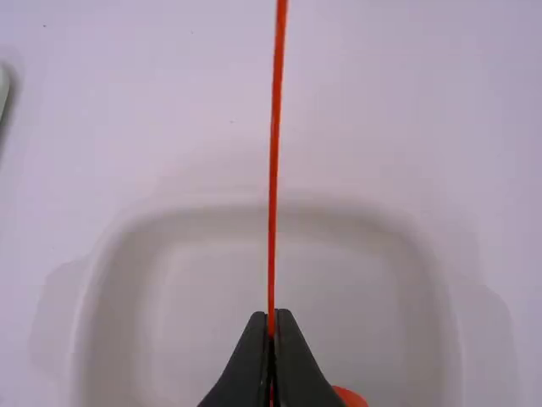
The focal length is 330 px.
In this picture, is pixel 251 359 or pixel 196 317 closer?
pixel 251 359

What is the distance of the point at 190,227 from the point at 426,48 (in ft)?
0.726

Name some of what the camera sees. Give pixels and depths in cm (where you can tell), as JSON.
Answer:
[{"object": "cable tie", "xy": [274, 170]}, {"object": "white dish", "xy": [128, 233], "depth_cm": 19.0}]

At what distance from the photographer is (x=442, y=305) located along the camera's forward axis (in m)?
0.159

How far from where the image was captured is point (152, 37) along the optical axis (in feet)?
0.921

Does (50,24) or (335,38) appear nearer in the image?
(335,38)

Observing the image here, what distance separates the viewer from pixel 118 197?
23.7 cm

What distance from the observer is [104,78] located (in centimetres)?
27.1

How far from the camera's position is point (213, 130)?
0.247 meters

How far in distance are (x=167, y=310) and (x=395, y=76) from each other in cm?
23.0

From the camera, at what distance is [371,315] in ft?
0.633

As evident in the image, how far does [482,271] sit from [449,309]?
0.061 meters

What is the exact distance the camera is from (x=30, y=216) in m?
0.238

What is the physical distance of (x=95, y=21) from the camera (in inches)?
11.52

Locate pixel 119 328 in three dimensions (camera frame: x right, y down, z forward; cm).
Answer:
(-8.9, 7.1, 19.3)

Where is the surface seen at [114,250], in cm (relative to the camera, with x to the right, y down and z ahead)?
(-8.9, 2.4, 18.6)

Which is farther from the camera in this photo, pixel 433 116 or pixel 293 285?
pixel 433 116

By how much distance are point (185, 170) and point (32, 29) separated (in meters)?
0.212
